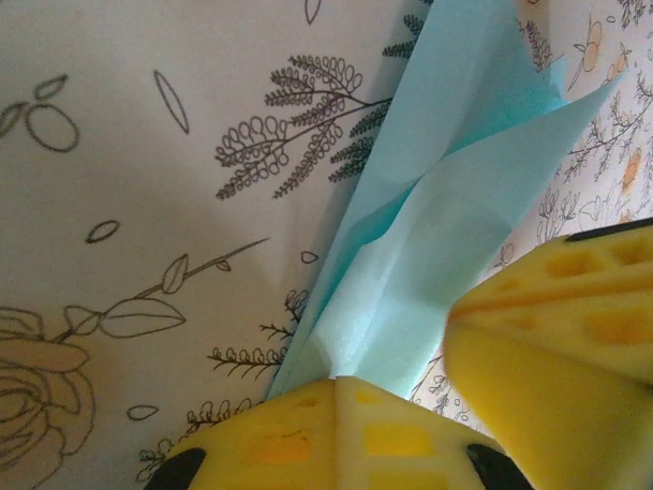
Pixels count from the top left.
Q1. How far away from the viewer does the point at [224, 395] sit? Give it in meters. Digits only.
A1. 0.075

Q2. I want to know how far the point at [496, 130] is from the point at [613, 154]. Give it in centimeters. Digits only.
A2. 10.6

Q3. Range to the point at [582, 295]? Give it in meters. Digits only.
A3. 0.078

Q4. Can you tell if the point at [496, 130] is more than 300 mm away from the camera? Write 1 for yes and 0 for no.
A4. 0

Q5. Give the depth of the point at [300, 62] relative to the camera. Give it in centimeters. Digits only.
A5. 6.7

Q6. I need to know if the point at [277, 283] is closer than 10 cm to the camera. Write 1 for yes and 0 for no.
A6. 1

